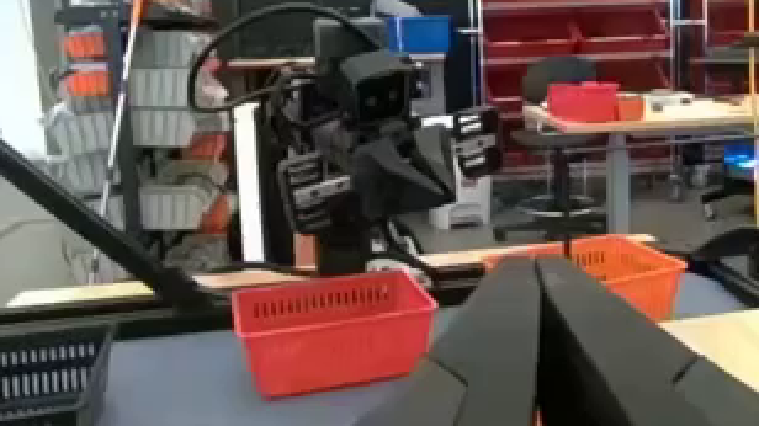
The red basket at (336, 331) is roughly 5.3 inches across.
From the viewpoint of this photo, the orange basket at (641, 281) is 26.1 inches away.
